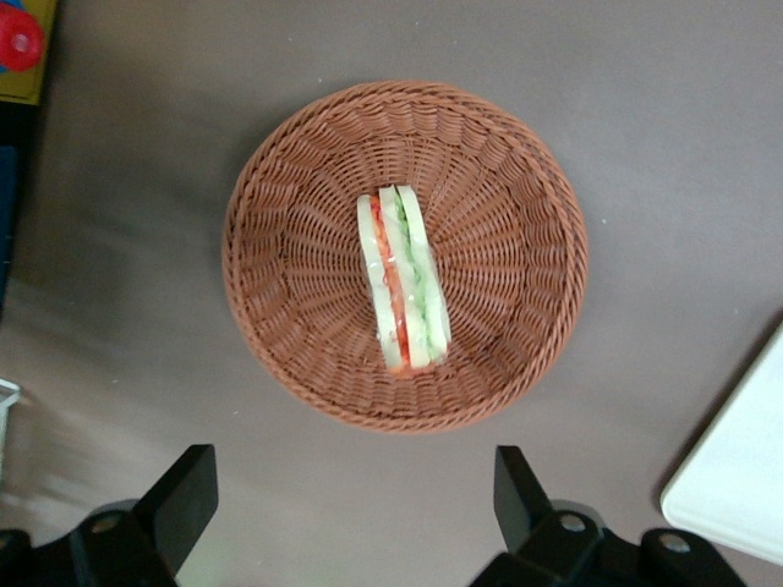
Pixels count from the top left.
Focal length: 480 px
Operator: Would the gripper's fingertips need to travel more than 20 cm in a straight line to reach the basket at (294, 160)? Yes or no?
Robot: yes
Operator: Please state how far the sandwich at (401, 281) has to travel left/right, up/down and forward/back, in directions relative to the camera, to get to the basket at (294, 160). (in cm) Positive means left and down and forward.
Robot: 8.6, -9.9, 3.6
